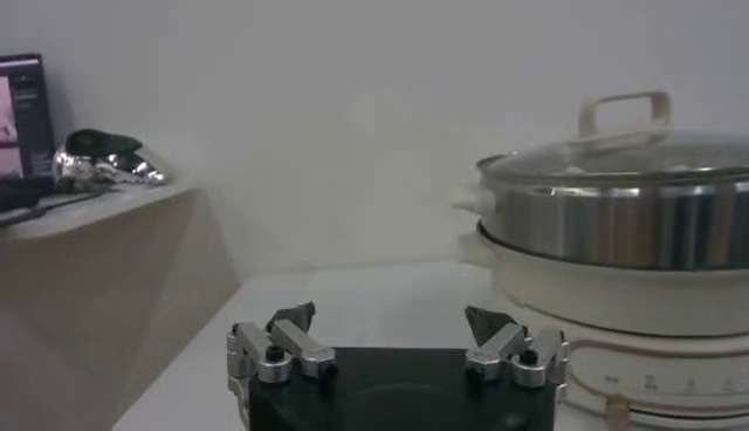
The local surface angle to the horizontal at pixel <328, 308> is 0 degrees.
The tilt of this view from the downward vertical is 75 degrees.
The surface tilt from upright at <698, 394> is 1 degree.
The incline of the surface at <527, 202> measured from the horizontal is 88 degrees.
